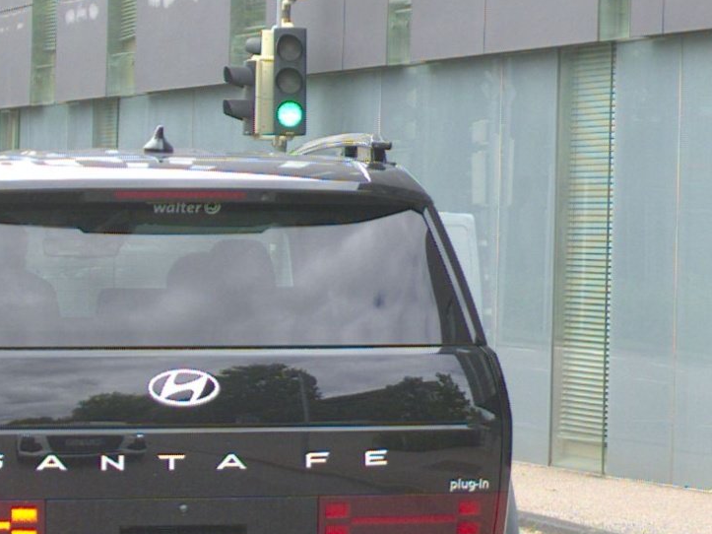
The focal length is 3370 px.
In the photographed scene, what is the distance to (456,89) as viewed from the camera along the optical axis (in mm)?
25214

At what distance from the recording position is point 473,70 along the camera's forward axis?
25.0 meters

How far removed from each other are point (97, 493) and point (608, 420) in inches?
595

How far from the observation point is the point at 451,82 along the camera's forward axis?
83.3ft

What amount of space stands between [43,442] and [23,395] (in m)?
0.15

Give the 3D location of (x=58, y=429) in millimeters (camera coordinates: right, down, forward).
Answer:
(-667, 360, 7591)

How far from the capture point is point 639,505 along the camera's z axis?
1897 cm

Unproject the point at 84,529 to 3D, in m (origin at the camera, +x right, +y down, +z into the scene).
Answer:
(-0.61, 0.58, 7.56)

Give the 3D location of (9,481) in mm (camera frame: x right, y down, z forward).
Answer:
(-770, 473, 7524)

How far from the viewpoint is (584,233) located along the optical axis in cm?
2297

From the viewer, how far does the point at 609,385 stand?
22627mm

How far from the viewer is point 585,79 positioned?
2292cm

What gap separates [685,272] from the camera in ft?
69.8

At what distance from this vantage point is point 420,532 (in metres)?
7.78
